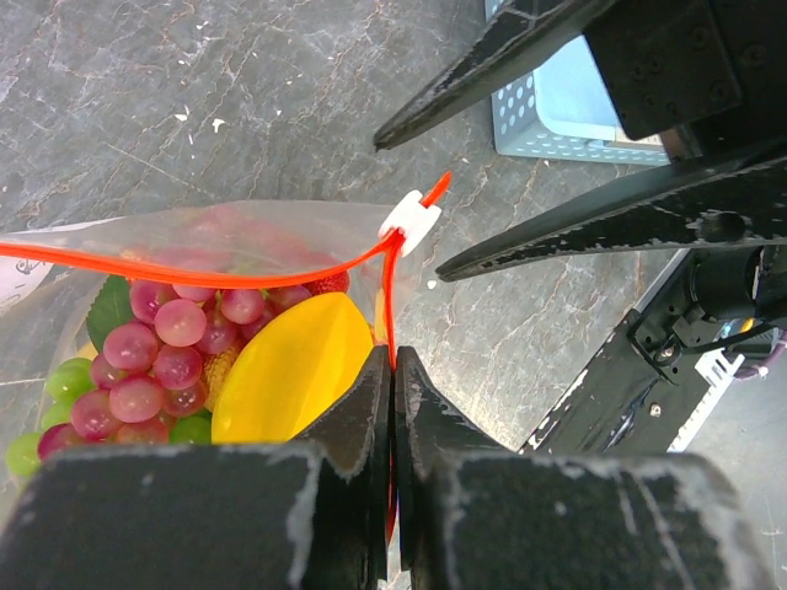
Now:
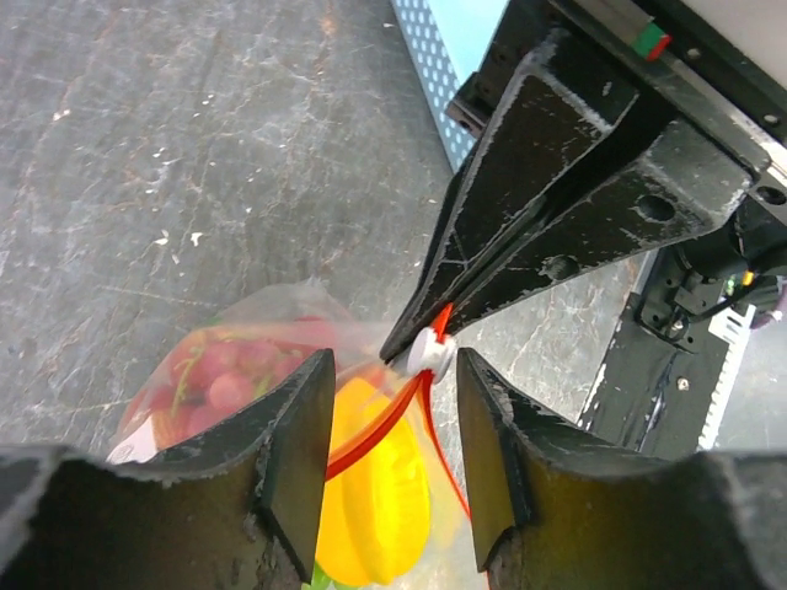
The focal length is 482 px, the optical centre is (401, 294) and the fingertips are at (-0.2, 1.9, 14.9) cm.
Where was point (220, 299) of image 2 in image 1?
[226, 193]
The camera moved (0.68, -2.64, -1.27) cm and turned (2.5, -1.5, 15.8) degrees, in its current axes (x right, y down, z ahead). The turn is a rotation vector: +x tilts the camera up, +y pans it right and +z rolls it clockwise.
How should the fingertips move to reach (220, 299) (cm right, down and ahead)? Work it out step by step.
Match in image 1: (226, 193)
Lens distortion: small
With the camera's turn undone = (226, 193) rotated by (-2.5, 1.5, -15.8) degrees = (223, 264)
Parallax in y = 264 - 299 = -35 px
Pixels from centre = 264 - 294 = -30 px
Depth = (focal length × move down - pixels from centre × move ahead) / parallax = (482 × (-2.64) - (-30) × (-1.27)) / (-35) = (-1272.48 - 38.1) / (-35) = -1310.58 / (-35) = 37.4 cm
Right of the camera = (x - centre x) × depth / focal length = (220 - 401) × 37.4 / 482 = -14.0 cm
Down from the camera = (y - centre y) × depth / focal length = (299 - 294) × 37.4 / 482 = 0.4 cm
From the fingertips = (right, down, depth) - fingertips = (-14.0, 0.4, 37.4) - (-0.2, 1.9, 14.9) = (-13.8, -1.5, 22.5) cm
Would the fingertips close on that exact spot? no
